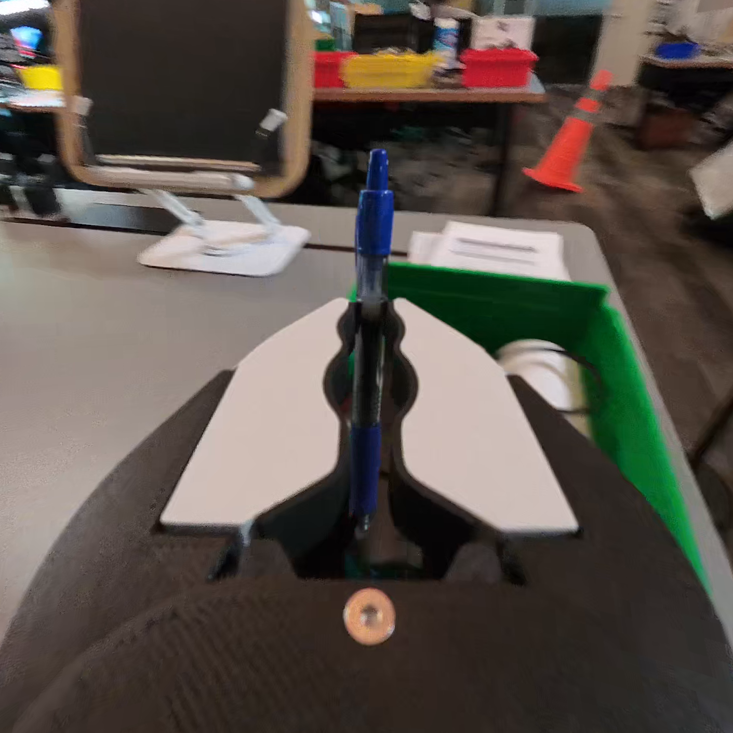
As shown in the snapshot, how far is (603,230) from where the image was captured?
2275 millimetres

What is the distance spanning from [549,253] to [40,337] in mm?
673

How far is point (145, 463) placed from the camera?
7.6 centimetres

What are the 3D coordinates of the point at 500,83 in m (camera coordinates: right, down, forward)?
(0.525, -1.113, 1.517)

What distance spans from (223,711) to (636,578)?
5.5cm

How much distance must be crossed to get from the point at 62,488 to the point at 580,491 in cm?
39.0

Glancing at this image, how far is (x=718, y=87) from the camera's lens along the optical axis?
3198 mm

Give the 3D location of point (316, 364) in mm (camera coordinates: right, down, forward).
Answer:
(-12, -1, 99)

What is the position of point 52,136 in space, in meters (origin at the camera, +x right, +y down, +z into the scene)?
(-1.623, -1.209, 2.084)

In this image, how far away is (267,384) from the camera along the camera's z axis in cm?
9.3

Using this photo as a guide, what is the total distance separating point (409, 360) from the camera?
0.10 metres

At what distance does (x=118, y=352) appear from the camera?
46.5cm

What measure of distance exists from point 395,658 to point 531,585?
23mm

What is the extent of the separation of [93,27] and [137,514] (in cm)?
66.7

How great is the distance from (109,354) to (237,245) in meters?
0.26

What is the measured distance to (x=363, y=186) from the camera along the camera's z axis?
2653 mm

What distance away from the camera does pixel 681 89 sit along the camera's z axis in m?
3.23

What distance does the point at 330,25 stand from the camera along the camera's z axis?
9.520ft
